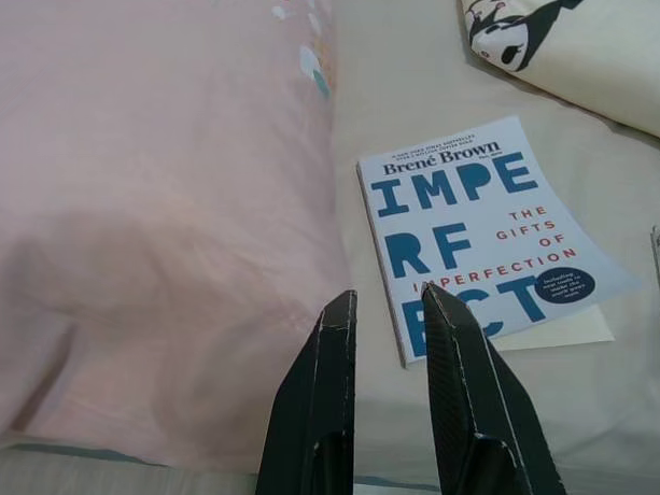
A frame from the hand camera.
How far away from the viewer does the spot at <387, 411> sit in millimeters? Reply in plain English. About 268 mm from the camera.
From this vantage point, how far off is the spot at <477, 457> in millimeters? Reply in plain English. Looks like 68 mm.
Work out whether the spot at <525, 116> or the spot at <127, 406> is the more distant one. Reply in plain English. The spot at <525, 116> is the more distant one.
Quick check: how far is the spot at <525, 116> from the spot at <127, 406> in millimeters? Reply in plain English. My estimate is 430 mm.
What distance separates the spot at <601, 271> from the camera in millimeters? Reply in plain English. That's 268 mm.
Which is further into the scene, the spot at <69, 40> or the spot at <508, 426>? Reply in plain English. The spot at <69, 40>, it's more distant.
